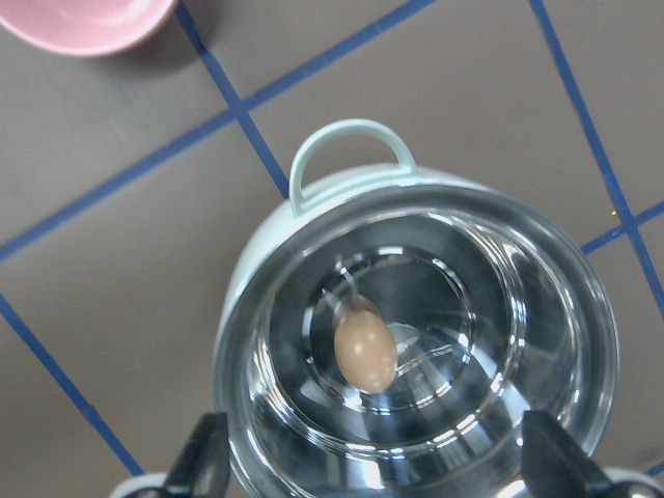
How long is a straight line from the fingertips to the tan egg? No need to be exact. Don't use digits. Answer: one hundred sixty-six millimetres
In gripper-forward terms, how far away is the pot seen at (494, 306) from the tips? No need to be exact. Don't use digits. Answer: one hundred ninety-eight millimetres
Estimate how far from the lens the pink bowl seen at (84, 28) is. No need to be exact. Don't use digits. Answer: three hundred twenty-four millimetres
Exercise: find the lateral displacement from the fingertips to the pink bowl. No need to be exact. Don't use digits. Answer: one hundred eighty-two millimetres left
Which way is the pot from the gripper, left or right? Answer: right
